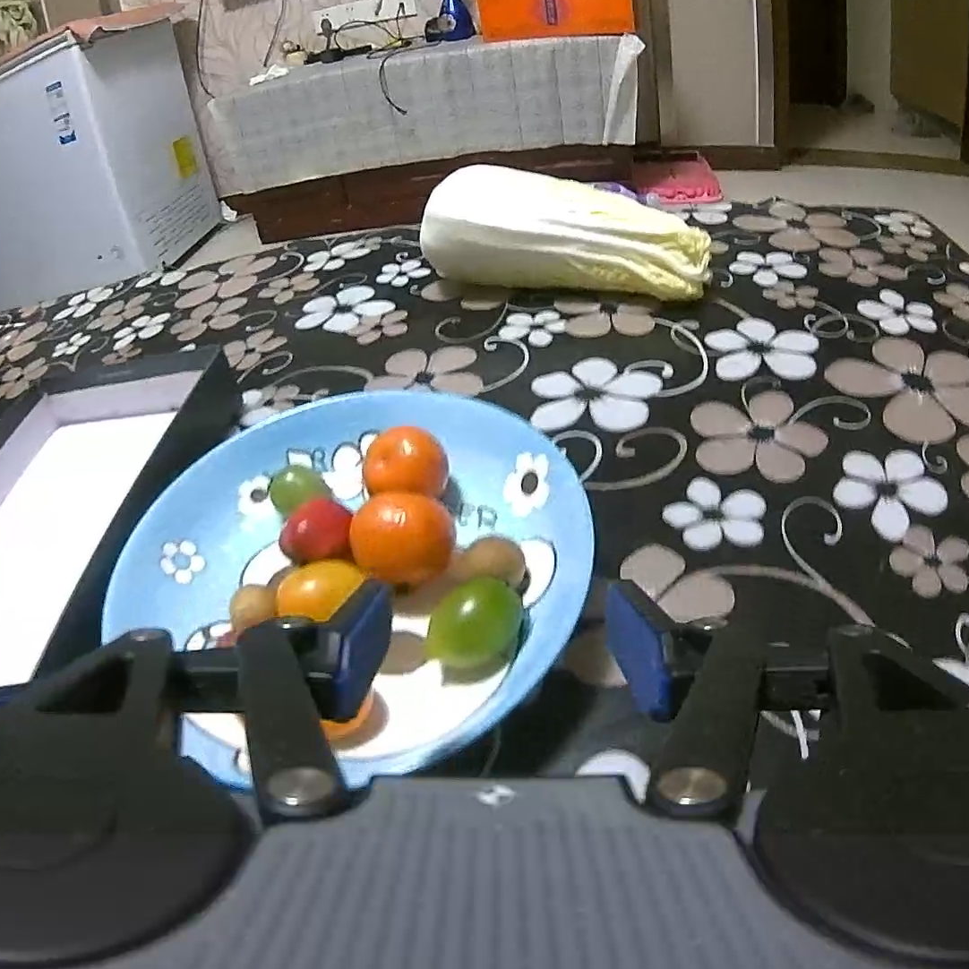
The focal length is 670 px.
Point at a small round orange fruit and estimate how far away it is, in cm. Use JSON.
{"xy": [406, 458], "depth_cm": 28.4}
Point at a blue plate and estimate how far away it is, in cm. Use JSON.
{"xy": [207, 538], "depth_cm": 29.6}
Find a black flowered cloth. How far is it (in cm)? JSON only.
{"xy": [858, 433], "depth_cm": 31.1}
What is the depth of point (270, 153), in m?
1.772
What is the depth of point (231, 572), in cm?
28.6
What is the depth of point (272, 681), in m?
0.077
